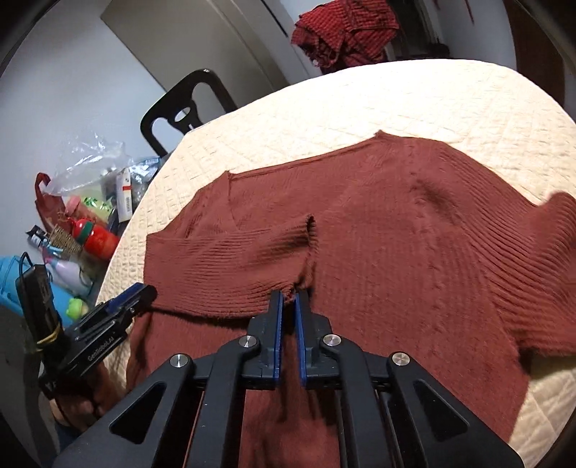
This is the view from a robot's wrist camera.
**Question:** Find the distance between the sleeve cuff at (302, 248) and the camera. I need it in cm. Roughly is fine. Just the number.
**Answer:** 15

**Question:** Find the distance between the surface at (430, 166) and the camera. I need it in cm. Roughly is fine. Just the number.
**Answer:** 13

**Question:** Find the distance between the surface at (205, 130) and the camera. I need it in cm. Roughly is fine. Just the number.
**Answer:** 51

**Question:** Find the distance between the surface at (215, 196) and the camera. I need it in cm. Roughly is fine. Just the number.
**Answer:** 25

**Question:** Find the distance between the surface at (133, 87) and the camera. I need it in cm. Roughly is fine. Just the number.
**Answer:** 69

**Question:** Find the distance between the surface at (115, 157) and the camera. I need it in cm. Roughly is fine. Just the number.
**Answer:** 39

